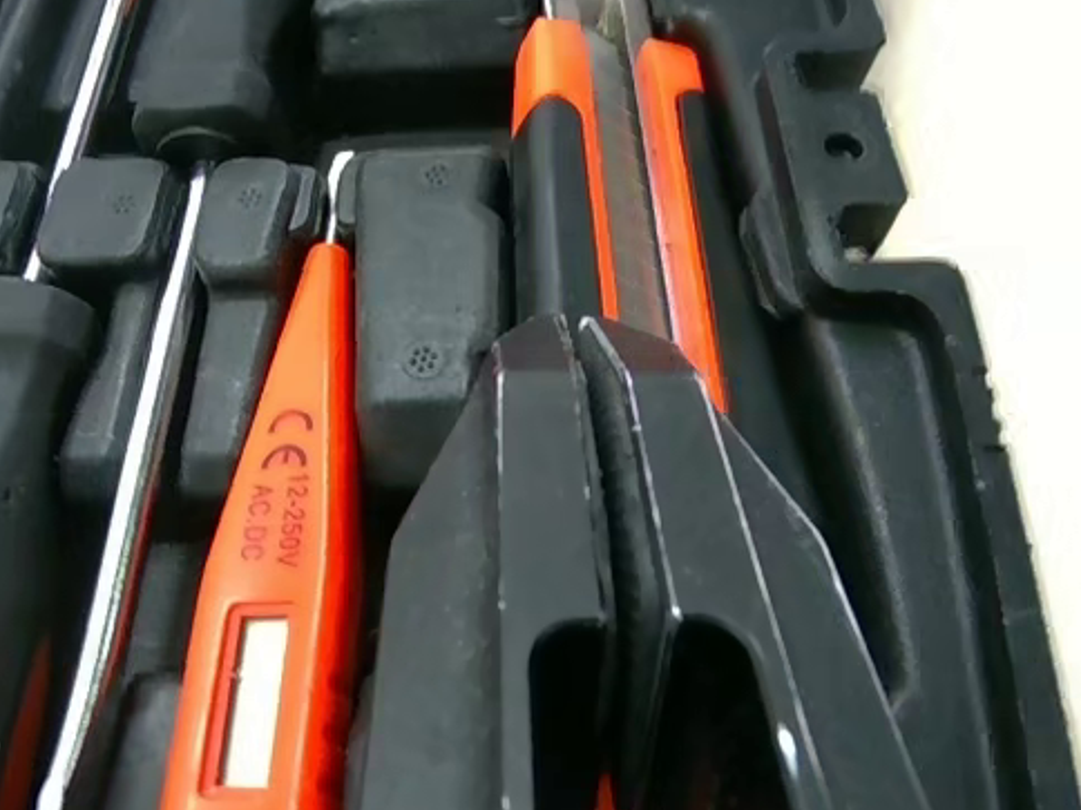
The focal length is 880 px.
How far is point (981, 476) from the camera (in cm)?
9.2
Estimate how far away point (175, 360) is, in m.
0.12
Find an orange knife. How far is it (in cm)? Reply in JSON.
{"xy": [595, 177], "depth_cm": 11.9}
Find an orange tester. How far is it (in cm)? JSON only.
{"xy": [271, 581], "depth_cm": 9.3}
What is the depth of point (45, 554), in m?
0.11
